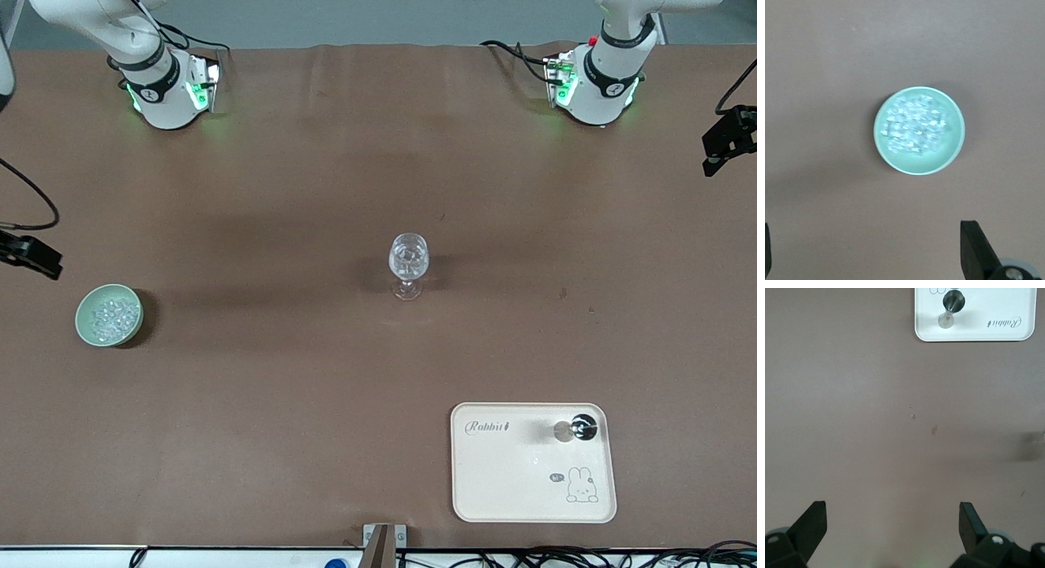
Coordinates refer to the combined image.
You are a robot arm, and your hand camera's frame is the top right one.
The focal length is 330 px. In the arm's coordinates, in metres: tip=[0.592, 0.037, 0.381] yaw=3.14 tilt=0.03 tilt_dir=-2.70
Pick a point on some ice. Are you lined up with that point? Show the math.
Ice: pixel (913, 125)
Where the gripper would land: (872, 119)
Gap right in the picture ≈ 0.064 m
Gap up in the picture ≈ -0.007 m
Picture right, in the arm's axes = (cos(yaw), sin(yaw)) = (cos(3.14), sin(3.14)) = (-1.000, 0.002)
Picture up, in the arm's axes = (-sin(yaw), cos(yaw)) = (-0.002, -1.000)
Move = gap right × picture right + gap up × picture up = 0.064 × (-1.000, 0.002) + (-0.007) × (-0.002, -1.000) = (-0.064, 0.007) m
Target = tip + move = (0.592, 0.037) + (-0.064, 0.007) = (0.528, 0.044) m
Length of the move = √((-0.064)² + 0.007²) = 0.064 m
Lined up (within 0.02 m)? 0.064 ≥ 0.02, so no
